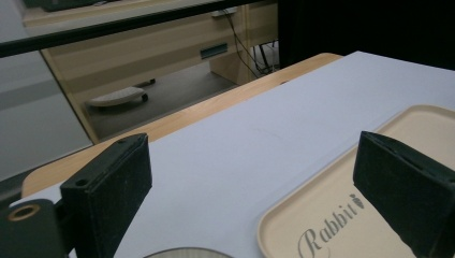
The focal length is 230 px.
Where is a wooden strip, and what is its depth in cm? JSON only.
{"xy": [177, 122], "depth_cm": 47.2}
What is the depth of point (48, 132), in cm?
116.0
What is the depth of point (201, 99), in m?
1.763
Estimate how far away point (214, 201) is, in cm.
28.2
